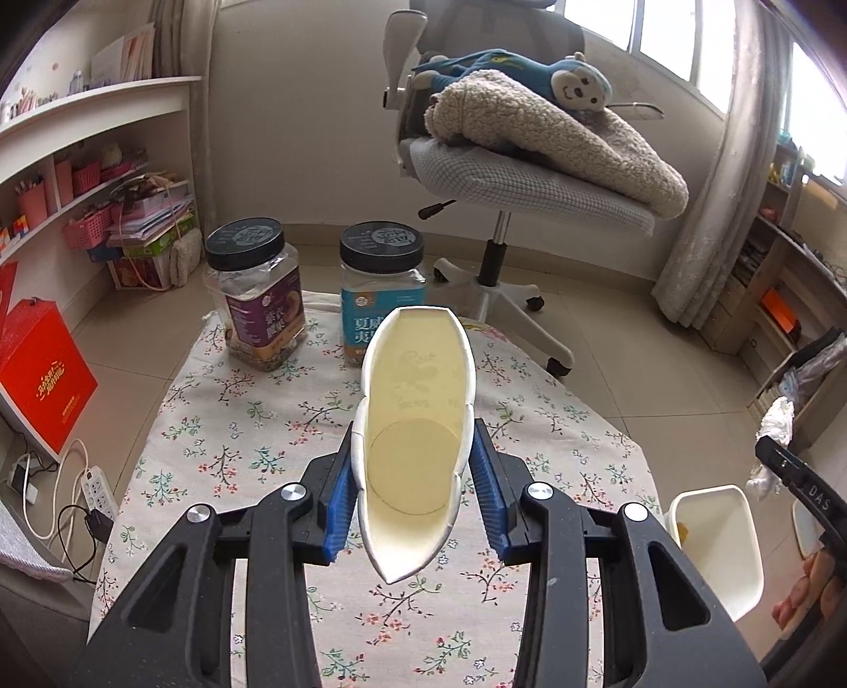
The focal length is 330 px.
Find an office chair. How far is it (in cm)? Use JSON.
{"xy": [529, 174], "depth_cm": 38.5}
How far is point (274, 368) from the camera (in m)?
0.382
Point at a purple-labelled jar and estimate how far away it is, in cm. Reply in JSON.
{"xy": [262, 301], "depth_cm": 31.7}
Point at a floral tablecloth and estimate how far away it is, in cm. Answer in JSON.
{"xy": [238, 450], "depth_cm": 29.7}
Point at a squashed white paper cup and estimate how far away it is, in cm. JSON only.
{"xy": [415, 423], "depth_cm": 10.9}
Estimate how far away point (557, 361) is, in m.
0.792
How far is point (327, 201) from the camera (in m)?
1.106
